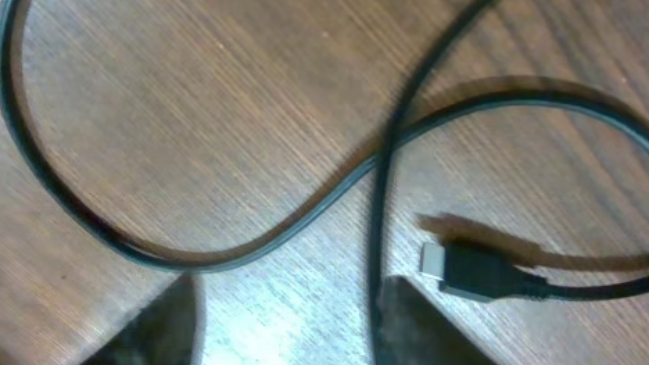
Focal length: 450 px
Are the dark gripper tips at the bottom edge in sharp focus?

No, they look blurry.

What is the remaining forward travel for the fingers to reach the metal-tipped plug at [456, 267], in meters? A rough figure will do. Leave out the unit.

0.07

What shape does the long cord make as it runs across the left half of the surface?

A U-shaped curve

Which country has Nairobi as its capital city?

Nairobi is the capital of Kenya.

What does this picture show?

A black cable with a small metal-tipped connector lies in loose curves on a brown wood-grain surface, with blurry dark gripper tips at the bottom edge.

